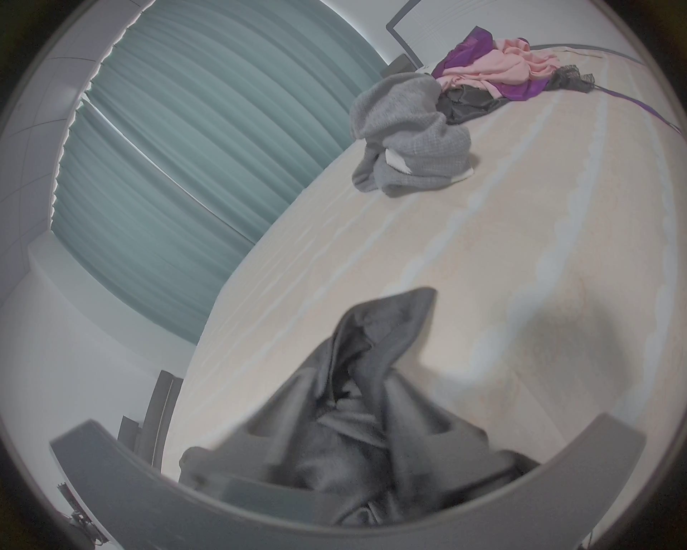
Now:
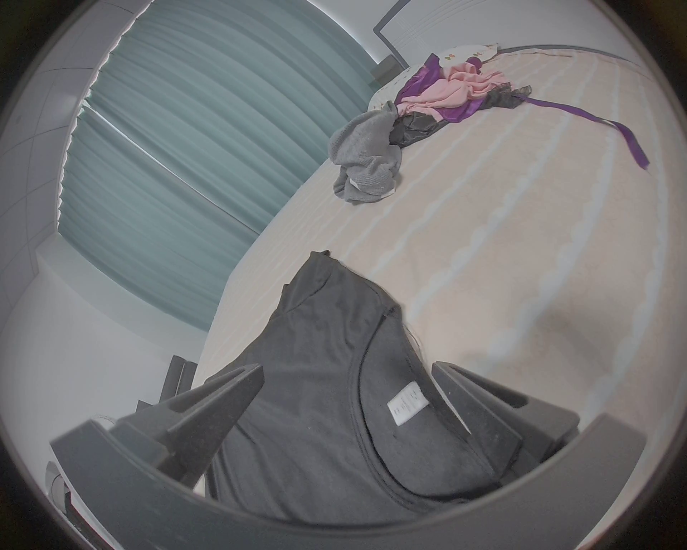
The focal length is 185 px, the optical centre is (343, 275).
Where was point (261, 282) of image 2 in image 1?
[246, 308]
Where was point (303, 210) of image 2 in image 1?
[306, 213]
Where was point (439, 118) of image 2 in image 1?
[497, 95]
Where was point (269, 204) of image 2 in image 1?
[268, 212]
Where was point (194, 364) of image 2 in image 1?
[181, 380]
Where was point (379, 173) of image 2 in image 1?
[455, 136]
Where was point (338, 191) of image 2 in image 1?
[360, 182]
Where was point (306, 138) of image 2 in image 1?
[310, 140]
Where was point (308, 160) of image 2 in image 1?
[312, 164]
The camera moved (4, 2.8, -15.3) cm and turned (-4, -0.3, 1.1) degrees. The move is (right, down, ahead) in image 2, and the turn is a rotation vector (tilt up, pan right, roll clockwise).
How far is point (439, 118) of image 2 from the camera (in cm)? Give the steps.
Same point in image 1: (497, 95)
Lens distortion: too large to triangulate
Estimated depth ~ 29.3 cm
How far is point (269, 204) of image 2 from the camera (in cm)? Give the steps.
Same point in image 1: (268, 212)
Lens distortion: small
Corrected for the turn = (268, 212) rotated by (4, 0.3, -1.1) degrees = (266, 199)
Shift in y = 199 - 204 = -5 px, too small to triangulate
Estimated depth ~ 143.9 cm
